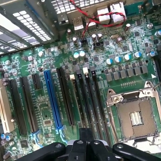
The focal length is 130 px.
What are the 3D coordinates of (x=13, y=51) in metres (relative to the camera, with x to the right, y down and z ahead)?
(-0.107, -0.047, 0.208)

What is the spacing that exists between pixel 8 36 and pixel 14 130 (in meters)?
0.149

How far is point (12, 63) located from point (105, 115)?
0.172m

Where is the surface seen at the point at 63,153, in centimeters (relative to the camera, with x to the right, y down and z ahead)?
(-1.2, 5.0, 8.9)

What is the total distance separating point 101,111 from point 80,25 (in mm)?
130

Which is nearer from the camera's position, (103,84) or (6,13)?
(6,13)

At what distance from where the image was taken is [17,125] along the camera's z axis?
8.36 inches

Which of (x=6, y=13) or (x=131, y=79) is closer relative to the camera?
(x=6, y=13)

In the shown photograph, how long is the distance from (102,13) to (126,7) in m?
0.042

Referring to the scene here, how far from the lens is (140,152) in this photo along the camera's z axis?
0.278 ft

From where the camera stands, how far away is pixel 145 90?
0.640 feet

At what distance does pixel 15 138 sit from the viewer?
21.3 cm

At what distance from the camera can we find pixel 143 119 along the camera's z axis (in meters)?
0.198

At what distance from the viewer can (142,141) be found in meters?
0.197

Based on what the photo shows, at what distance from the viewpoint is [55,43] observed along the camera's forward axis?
0.686 feet

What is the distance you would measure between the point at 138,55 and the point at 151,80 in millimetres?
43

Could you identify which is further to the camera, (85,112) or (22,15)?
(85,112)

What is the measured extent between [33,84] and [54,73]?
0.036 meters

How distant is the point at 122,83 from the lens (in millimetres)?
202

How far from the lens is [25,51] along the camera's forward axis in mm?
212

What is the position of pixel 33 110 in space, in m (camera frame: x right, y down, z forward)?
(-0.076, 0.049, 0.208)
